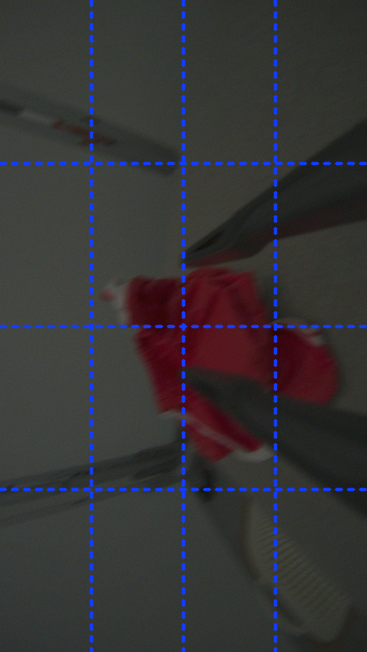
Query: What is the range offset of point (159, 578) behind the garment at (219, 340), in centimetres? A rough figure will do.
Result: Approximately 38 centimeters.
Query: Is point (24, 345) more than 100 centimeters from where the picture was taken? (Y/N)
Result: N.
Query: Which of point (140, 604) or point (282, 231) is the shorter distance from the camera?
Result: Point (282, 231).
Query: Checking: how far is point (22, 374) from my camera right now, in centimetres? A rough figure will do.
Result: Approximately 69 centimeters.
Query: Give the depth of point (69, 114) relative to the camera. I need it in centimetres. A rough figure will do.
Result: Approximately 57 centimeters.
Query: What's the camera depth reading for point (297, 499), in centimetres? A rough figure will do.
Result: Approximately 24 centimeters.
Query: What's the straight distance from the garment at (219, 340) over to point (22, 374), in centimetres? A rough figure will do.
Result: Approximately 67 centimeters.
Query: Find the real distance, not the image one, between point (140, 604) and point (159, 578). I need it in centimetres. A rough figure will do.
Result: Approximately 7 centimeters.
